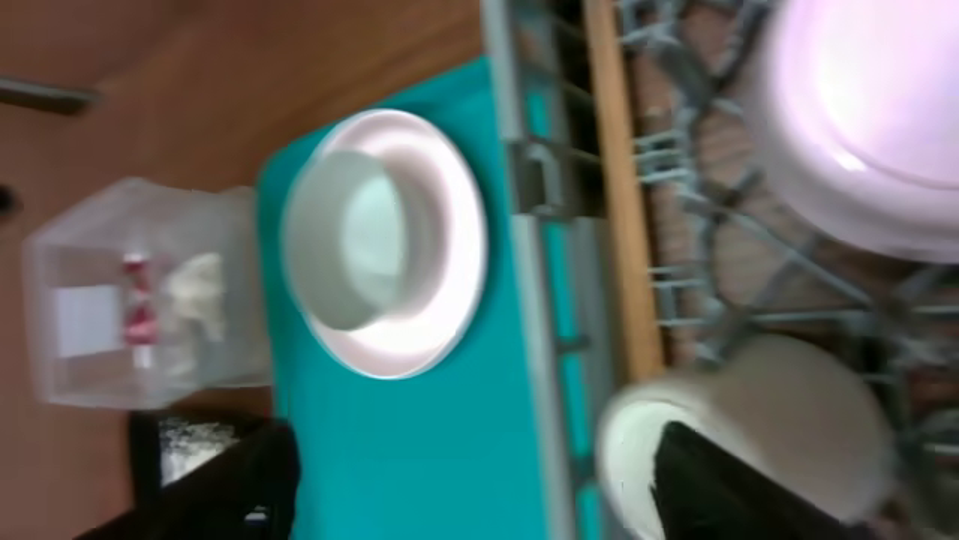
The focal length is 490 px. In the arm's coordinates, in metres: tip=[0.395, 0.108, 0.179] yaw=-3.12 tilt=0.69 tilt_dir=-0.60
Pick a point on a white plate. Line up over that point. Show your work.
White plate: pixel (391, 350)
Going straight down, the gripper lands at: (675, 327)
Offset right in the image ≈ -0.196 m
Offset up in the image ≈ -0.037 m
Image right, in the arm's axes = (cos(yaw), sin(yaw)) = (cos(-3.12), sin(-3.12)) = (-1.000, -0.022)
Image up, in the arm's axes = (-sin(yaw), cos(yaw)) = (0.022, -1.000)
Move = offset right × image right + offset up × image up = -0.196 × (-1.000, -0.022) + (-0.037) × (0.022, -1.000) = (0.195, 0.041) m
New position = tip + move = (0.395, 0.108) + (0.195, 0.041) = (0.590, 0.149) m
Distance to move = √(0.195² + 0.041²) = 0.199 m
Lined up already (within 0.02 m)? 0.199 ≥ 0.02, so no
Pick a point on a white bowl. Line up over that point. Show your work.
White bowl: pixel (361, 239)
Going straight down, the gripper lands at: (675, 327)
Offset right in the image ≈ -0.234 m
Offset up in the image ≈ 0.044 m
Image right, in the arm's axes = (cos(yaw), sin(yaw)) = (cos(-3.12), sin(-3.12)) = (-1.000, -0.022)
Image up, in the arm's axes = (-sin(yaw), cos(yaw)) = (0.022, -1.000)
Move = offset right × image right + offset up × image up = -0.234 × (-1.000, -0.022) + 0.044 × (0.022, -1.000) = (0.235, -0.039) m
New position = tip + move = (0.395, 0.108) + (0.235, -0.039) = (0.630, 0.069) m
Distance to move = √(0.235² + (-0.039)²) = 0.238 m
Lined up already (within 0.02 m)? 0.238 ≥ 0.02, so no
